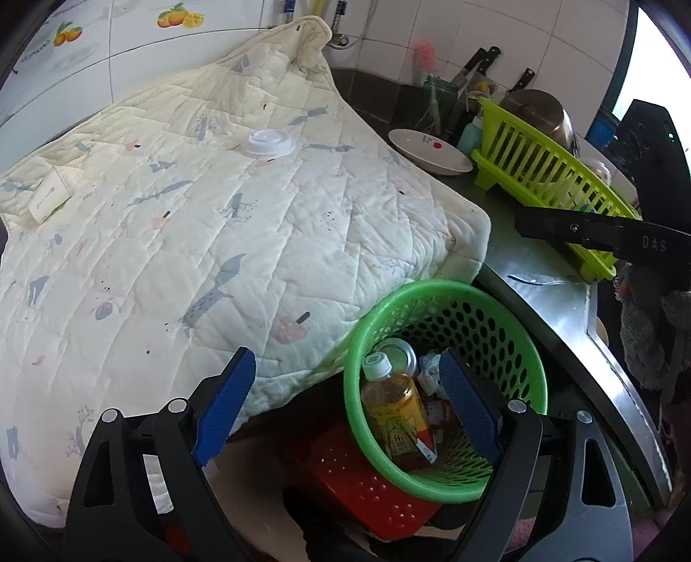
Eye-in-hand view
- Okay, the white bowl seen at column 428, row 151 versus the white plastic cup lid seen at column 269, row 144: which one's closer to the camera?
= white plastic cup lid
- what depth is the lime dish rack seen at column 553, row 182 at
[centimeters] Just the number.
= 35.4
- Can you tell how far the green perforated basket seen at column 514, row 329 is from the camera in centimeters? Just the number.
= 31.2
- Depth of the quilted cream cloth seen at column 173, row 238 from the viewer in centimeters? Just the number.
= 24.5
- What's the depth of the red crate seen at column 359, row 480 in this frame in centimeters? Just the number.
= 36.0
